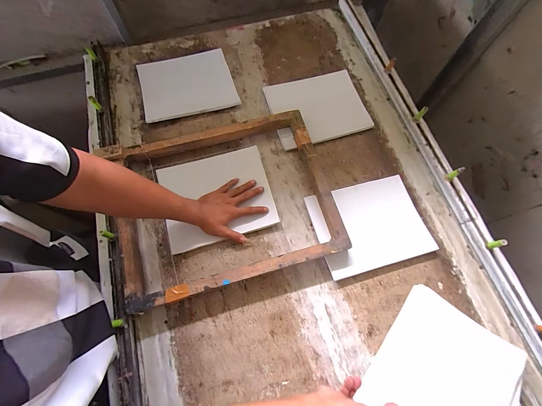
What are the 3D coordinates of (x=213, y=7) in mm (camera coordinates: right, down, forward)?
(-225, -770, 1032)

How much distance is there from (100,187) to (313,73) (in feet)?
2.181

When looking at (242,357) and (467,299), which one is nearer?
(242,357)

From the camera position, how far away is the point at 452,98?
1028mm

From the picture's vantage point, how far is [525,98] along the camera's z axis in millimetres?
796

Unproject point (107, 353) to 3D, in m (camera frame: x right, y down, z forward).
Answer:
(-0.269, 0.247, 0.431)

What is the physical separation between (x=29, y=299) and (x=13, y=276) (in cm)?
4.5

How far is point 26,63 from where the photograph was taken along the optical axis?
0.949m

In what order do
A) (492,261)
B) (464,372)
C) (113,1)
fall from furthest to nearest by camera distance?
(113,1) > (492,261) > (464,372)

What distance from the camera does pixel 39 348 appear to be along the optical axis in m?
0.296

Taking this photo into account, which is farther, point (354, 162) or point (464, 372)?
point (354, 162)

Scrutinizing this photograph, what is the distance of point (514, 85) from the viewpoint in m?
0.813

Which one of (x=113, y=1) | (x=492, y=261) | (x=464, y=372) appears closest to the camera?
(x=464, y=372)

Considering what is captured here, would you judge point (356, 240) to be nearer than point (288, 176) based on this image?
Yes

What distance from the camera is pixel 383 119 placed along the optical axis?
0.765 meters

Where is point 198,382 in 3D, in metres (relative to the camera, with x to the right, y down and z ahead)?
(-0.146, 0.364, 0.532)

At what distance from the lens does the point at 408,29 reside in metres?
1.092

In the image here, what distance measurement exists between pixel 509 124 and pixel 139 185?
1.111 m

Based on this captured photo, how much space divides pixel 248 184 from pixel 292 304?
0.306 meters

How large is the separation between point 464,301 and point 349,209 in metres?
0.331

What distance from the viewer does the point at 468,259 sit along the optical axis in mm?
636

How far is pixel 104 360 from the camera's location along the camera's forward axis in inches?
16.39

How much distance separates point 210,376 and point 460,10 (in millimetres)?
1311
